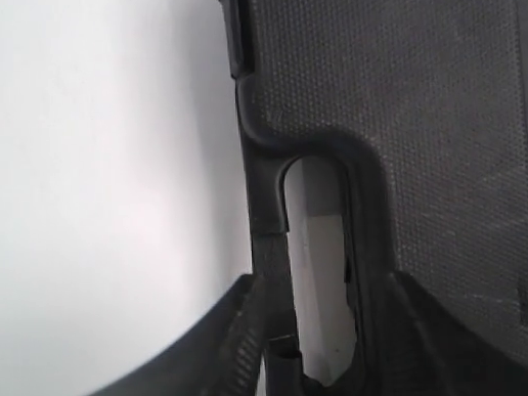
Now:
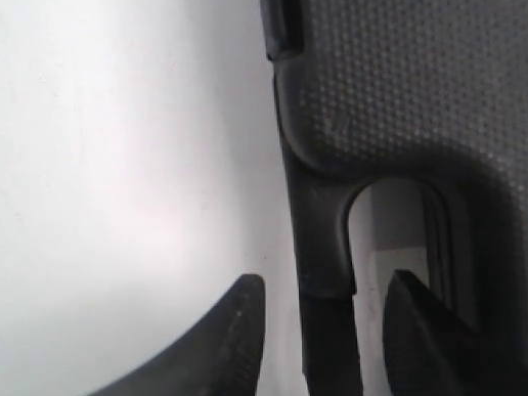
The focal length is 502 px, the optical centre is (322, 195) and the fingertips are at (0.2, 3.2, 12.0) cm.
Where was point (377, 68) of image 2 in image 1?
[298, 82]
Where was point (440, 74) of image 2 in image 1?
[335, 87]
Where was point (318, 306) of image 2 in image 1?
[262, 239]
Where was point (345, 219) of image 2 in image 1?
[282, 181]
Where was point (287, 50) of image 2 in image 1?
[244, 71]
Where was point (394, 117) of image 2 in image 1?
[309, 112]
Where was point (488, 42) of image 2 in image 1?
[363, 70]
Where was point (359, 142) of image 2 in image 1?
[288, 126]
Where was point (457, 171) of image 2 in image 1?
[348, 146]
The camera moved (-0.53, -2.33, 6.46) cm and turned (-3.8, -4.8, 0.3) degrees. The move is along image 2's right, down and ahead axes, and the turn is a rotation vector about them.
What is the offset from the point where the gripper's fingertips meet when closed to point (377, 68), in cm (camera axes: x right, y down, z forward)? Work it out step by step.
In image 1: (298, 82)
Lens distortion: small
Corrected for the turn = (298, 82) rotated by (3.8, 4.8, -0.3) degrees = (339, 47)
Disparity in x = 339 - 377 = -38 px
Pixels from centre = 339 - 322 = 17 px
Depth = (focal length * move right - pixels from centre * move ahead) / disparity = (502 * (-0.53) - 17 * 6.46) / (-38) = (-266.06 - 109.82) / (-38) = -375.88 / (-38) = 9.9 cm
Right of the camera = (x - centre x) * depth / focal length = (377 - 322) * 9.9 / 502 = 1.1 cm
Down from the camera = (y - centre y) * depth / focal length = (68 - 195) * 9.9 / 502 = -2.5 cm
Offset = (right, down, depth) - fingertips = (1.1, -2.5, 9.9) - (0.2, 3.2, 12.0) = (0.9, -5.7, -2.1) cm
If I closed now, would that point be between the fingertips? no
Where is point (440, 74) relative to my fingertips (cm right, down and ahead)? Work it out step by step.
In image 1: (335, 87)
Lens distortion: small
Corrected for the turn = (335, 87) rotated by (3.8, 4.8, -0.3) degrees = (377, 51)
Disparity in x = 377 - 440 = -63 px
Pixels from centre = 377 - 322 = 55 px
Depth = (focal length * move right - pixels from centre * move ahead) / disparity = (502 * (-0.53) - 55 * 6.46) / (-63) = (-266.06 - 355.3) / (-63) = -621.36 / (-63) = 9.9 cm
Right of the camera = (x - centre x) * depth / focal length = (440 - 322) * 9.9 / 502 = 2.3 cm
Down from the camera = (y - centre y) * depth / focal length = (74 - 195) * 9.9 / 502 = -2.4 cm
Offset = (right, down, depth) - fingertips = (2.3, -2.4, 9.9) - (0.2, 3.2, 12.0) = (2.1, -5.6, -2.1) cm
If I closed now, would that point be between the fingertips? no
